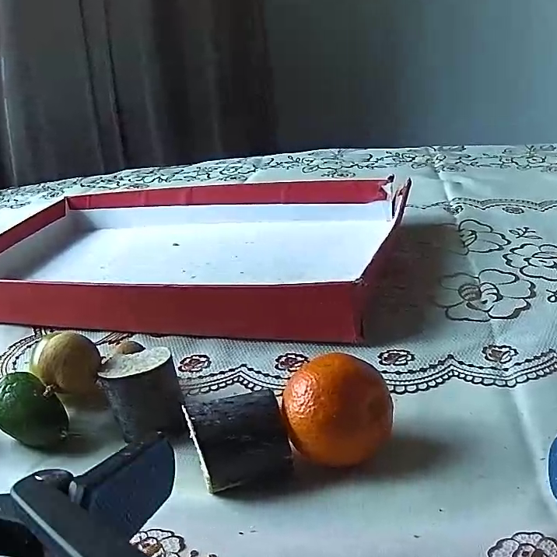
**Question:** is the orange at (335, 403) thinner than 2 centimeters across
**Answer:** No.

**Question:** Where along the depth axis is the orange at (335, 403), counting from the camera, in cm?
**Answer:** 20.5 centimeters.

